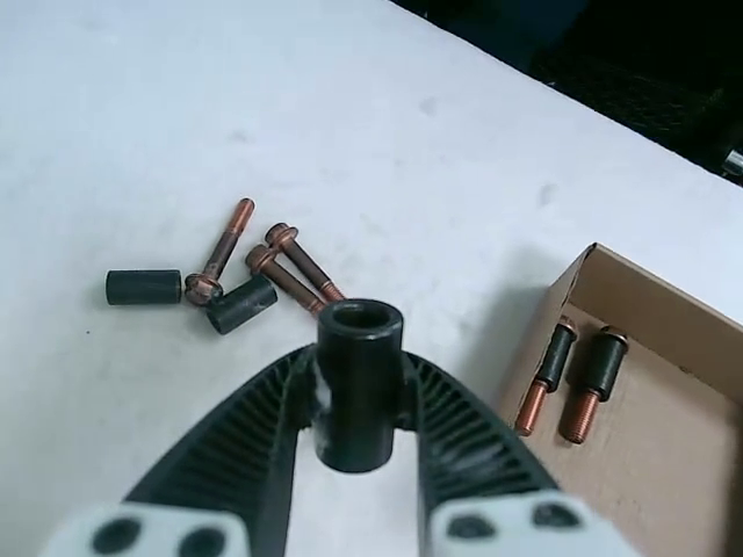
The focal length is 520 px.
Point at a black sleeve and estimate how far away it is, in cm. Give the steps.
Location: (361, 339)
Edge pixels: (315, 385), (405, 385)
Apparent size = 405 − 315 = 90 px
Actual size ≈ 2.2 cm
Depth = focal length × actual size ÷ apparent size = 520 × 2.2 ÷ 90 = 12.7 cm
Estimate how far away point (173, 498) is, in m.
0.08
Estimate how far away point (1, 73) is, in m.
0.35
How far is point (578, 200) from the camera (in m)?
0.40
